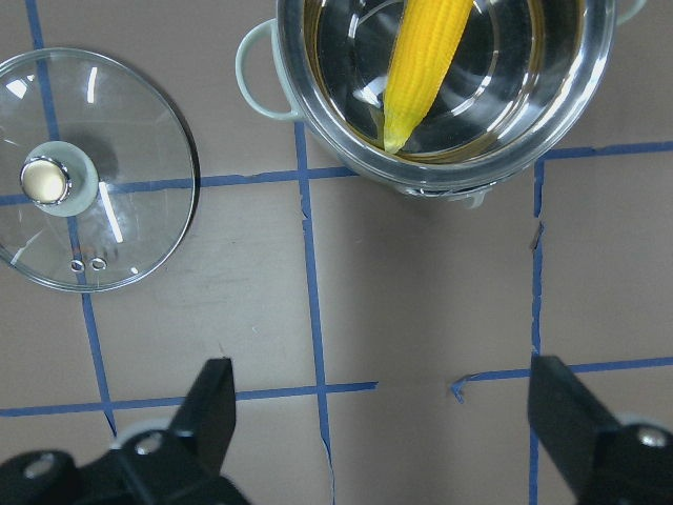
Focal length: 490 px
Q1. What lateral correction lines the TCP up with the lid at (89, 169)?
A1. left by 25.2 centimeters

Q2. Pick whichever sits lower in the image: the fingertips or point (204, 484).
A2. point (204, 484)

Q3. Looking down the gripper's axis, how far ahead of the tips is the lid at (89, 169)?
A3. 30.2 centimeters

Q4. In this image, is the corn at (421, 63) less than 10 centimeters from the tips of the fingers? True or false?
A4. false

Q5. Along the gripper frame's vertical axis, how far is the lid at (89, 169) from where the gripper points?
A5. up by 5.1 centimeters

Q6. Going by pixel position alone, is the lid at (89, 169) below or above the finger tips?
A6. above

